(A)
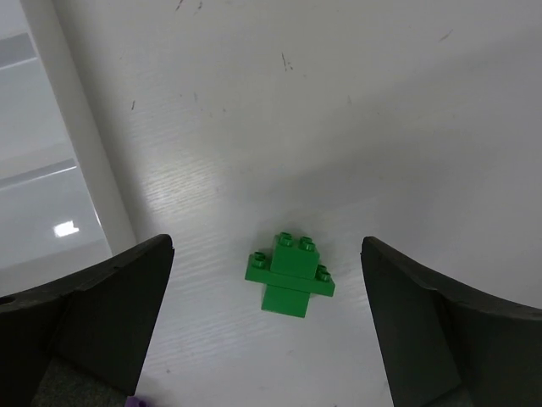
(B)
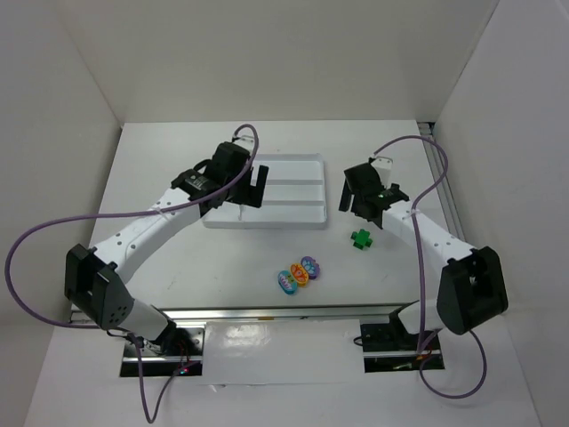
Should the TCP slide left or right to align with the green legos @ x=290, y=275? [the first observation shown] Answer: right
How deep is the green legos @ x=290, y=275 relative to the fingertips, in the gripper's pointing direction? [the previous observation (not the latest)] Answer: 2.7 cm
